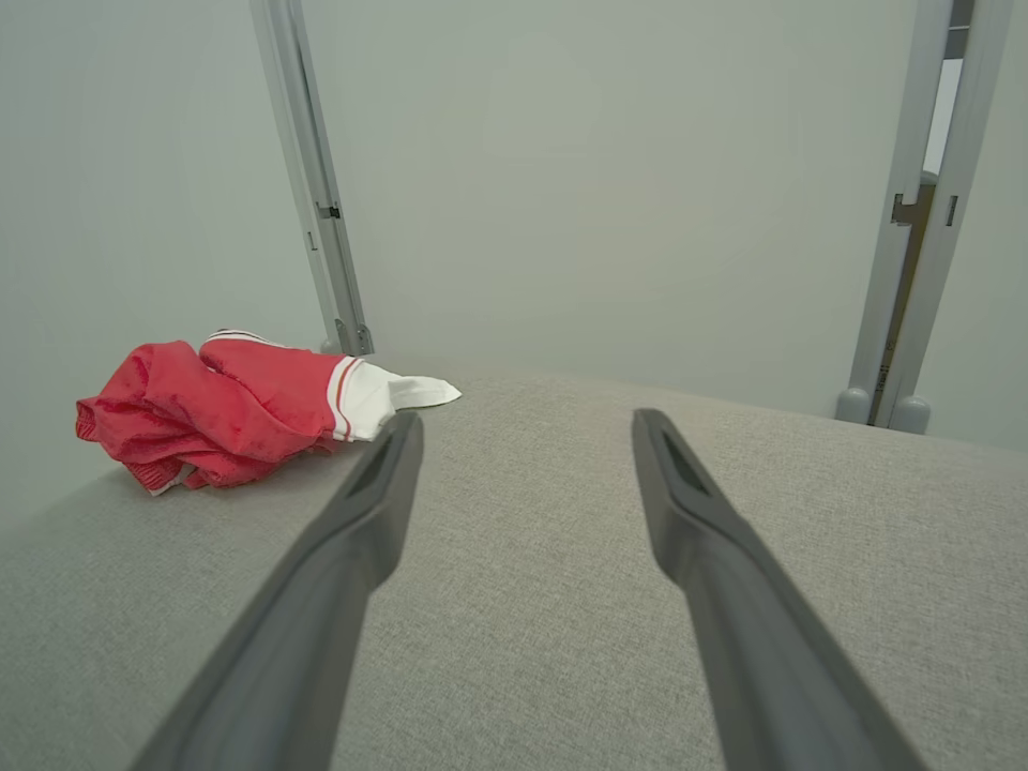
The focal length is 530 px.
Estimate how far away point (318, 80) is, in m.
1.02
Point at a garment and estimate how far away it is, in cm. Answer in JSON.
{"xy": [201, 416], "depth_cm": 38.9}
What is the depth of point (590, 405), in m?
0.48
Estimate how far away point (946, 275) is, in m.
0.63
